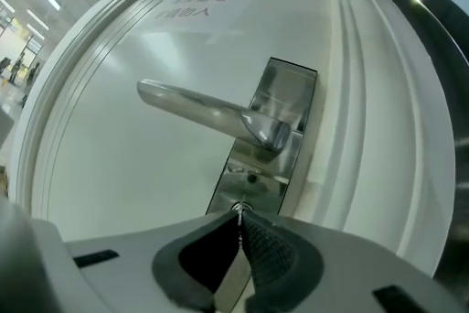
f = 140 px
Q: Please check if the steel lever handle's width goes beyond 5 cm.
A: no
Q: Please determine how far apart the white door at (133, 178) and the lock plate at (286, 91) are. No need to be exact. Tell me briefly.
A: Roughly 22 cm in a straight line.
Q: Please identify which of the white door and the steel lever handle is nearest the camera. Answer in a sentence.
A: It's the steel lever handle.
